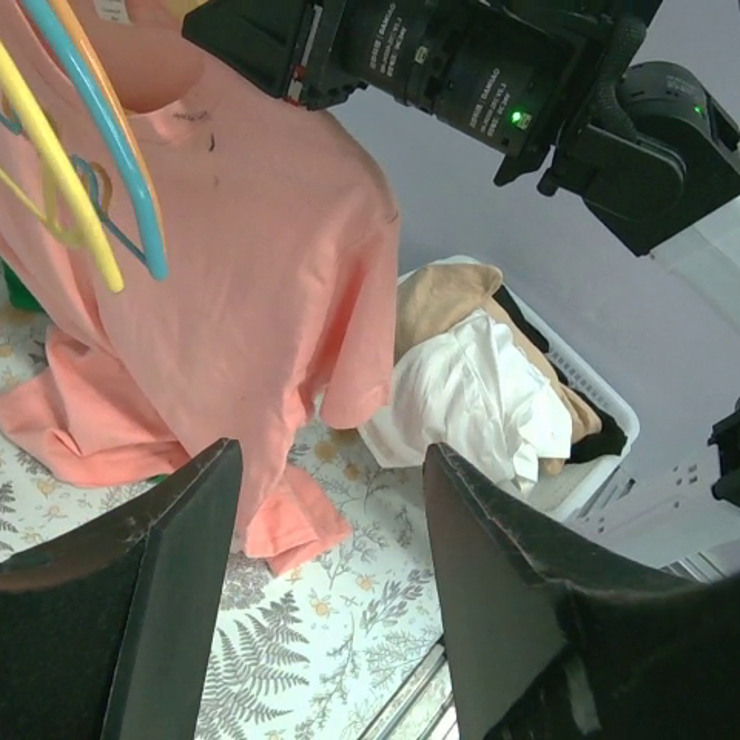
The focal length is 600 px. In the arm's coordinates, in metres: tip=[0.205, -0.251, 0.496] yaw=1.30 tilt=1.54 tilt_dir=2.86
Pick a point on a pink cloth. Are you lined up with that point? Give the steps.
Pink cloth: at (272, 312)
Where the gripper would land if lowered vertically: (139, 724)
Gap right in the image ≈ 0.023 m
Gap up in the image ≈ 0.232 m
Image right, in the arm's axes = (cos(yaw), sin(yaw)) = (cos(1.30), sin(1.30)) = (0.267, 0.964)
Image up, in the arm's axes = (-sin(yaw), cos(yaw)) = (-0.964, 0.267)
Move = gap right * image right + gap up * image up = 0.023 * (0.267, 0.964) + 0.232 * (-0.964, 0.267) = (-0.218, 0.084) m
New position = tip + move = (0.205, -0.251) + (-0.218, 0.084) = (-0.013, -0.167) m
Length of the move = sqrt((-0.218)^2 + 0.084^2) = 0.234 m
Lined up (within 0.02 m)? 0.234 >= 0.02, so no
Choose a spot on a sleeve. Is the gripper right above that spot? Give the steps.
Sleeve: at (361, 332)
Where the gripper would land if lowered vertically: (139, 724)
Gap right in the image ≈ 0.083 m
Gap up in the image ≈ 0.210 m
Image right, in the arm's axes = (cos(yaw), sin(yaw)) = (cos(1.30), sin(1.30)) = (0.267, 0.964)
Image up, in the arm's axes = (-sin(yaw), cos(yaw)) = (-0.964, 0.267)
Move = gap right * image right + gap up * image up = 0.083 * (0.267, 0.964) + 0.210 * (-0.964, 0.267) = (-0.180, 0.136) m
New position = tip + move = (0.205, -0.251) + (-0.180, 0.136) = (0.025, -0.115) m
Length of the move = sqrt((-0.180)^2 + 0.136^2) = 0.226 m
Lined up (within 0.02 m)? 0.226 >= 0.02, so no
